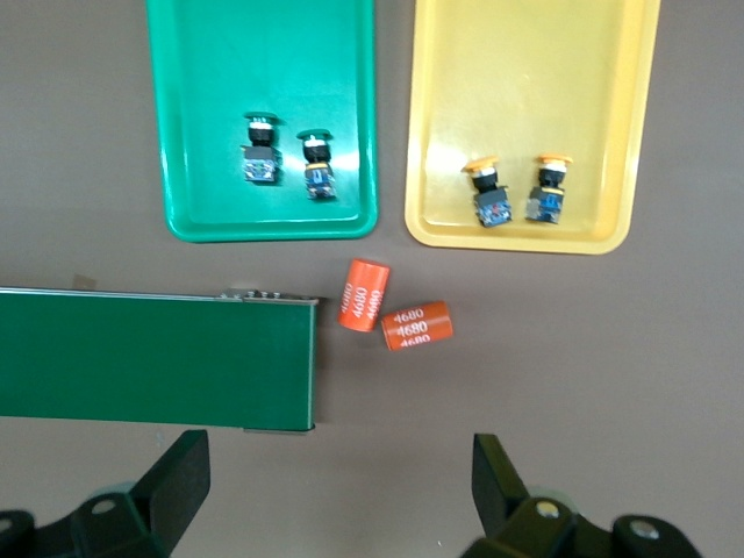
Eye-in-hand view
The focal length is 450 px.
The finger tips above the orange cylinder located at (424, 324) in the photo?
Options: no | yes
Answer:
no
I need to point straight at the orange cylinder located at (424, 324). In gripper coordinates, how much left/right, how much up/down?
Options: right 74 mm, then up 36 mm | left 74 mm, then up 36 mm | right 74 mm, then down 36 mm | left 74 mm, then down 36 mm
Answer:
right 74 mm, then down 36 mm
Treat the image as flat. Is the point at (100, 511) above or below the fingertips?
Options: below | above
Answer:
below
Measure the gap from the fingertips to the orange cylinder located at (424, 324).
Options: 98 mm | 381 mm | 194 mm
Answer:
381 mm
